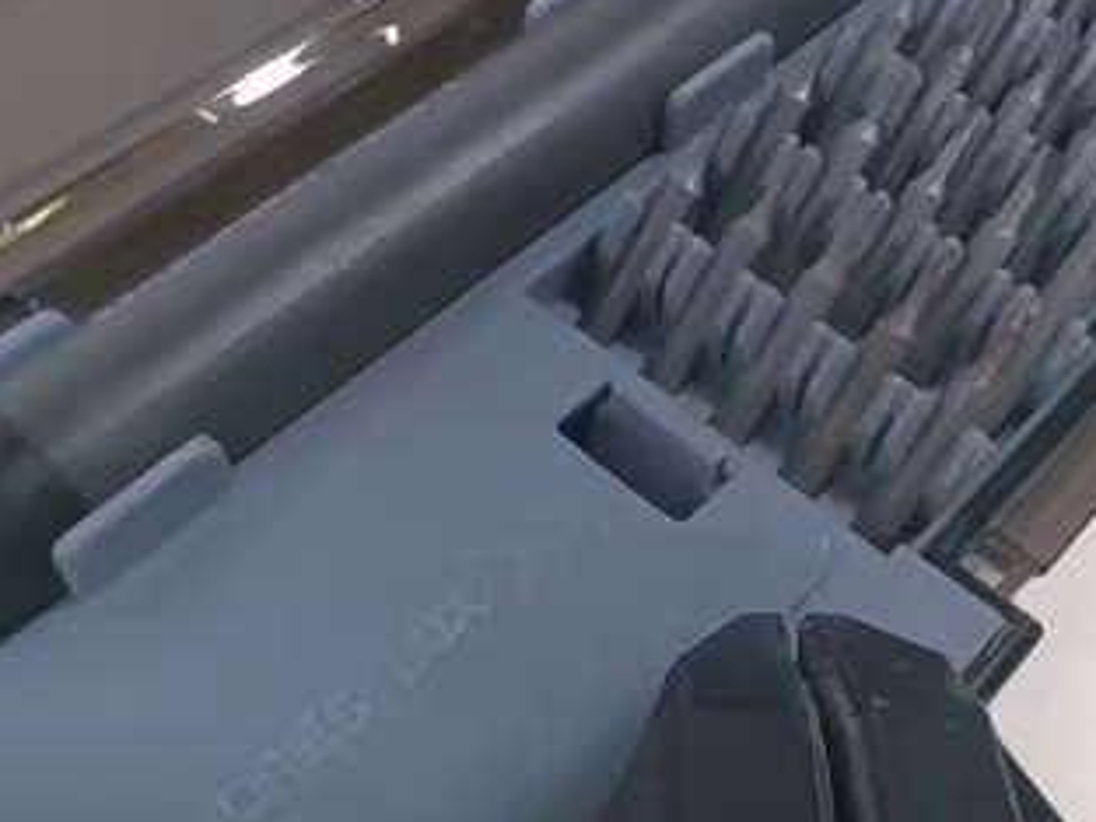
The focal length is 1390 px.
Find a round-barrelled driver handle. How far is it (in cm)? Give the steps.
Pixel: (439, 201)
Opposite edges: (411, 112), (513, 250)
Size in pixels = sqrt((513 - 411)^2 + (250 - 112)^2) = 172 px
True size: about 1.6 cm
Depth = focal length * true size / size in pixels = 1390 * 1.6 / 172 = 12.9 cm
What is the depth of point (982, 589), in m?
0.113
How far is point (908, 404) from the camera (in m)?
0.122
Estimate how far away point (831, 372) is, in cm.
12.4
